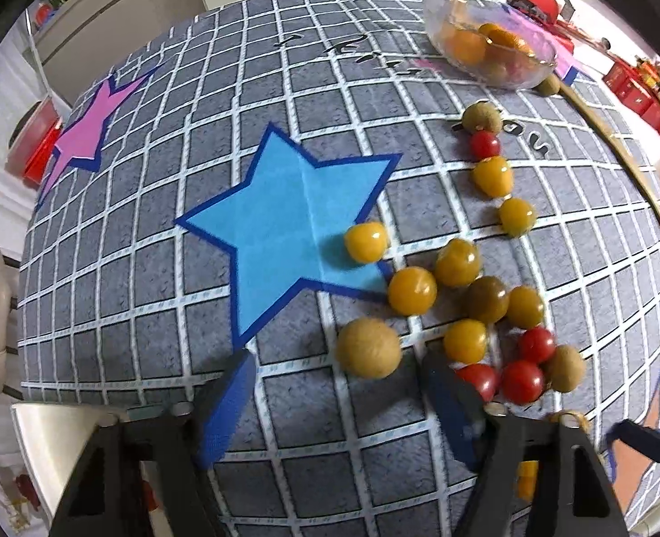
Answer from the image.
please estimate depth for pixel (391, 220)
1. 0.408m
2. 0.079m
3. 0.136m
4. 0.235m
3.
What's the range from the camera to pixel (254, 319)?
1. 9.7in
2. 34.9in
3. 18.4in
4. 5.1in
4.
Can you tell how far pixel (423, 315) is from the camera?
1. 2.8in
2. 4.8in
2.
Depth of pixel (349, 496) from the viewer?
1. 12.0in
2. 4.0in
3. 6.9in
2.
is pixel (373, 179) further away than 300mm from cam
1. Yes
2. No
2.
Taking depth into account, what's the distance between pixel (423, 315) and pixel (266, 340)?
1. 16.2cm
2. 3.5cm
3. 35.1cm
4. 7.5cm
4.
